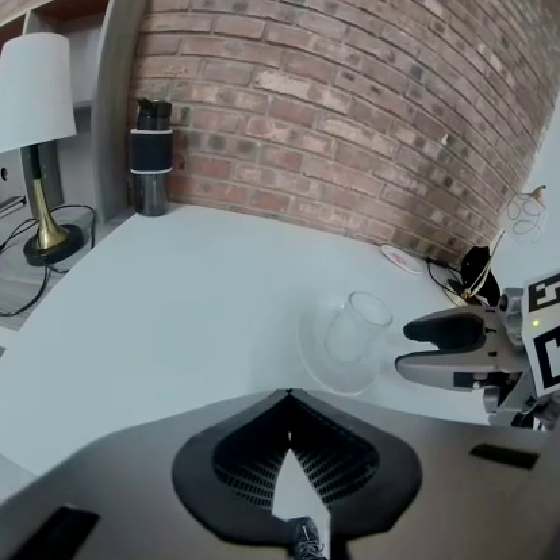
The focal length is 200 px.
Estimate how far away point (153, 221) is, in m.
0.393
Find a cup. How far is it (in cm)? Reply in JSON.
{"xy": [351, 329], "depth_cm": 21.1}
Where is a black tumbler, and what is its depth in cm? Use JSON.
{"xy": [152, 134], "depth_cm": 29.0}
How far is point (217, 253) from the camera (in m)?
0.361
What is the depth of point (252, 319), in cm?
26.6
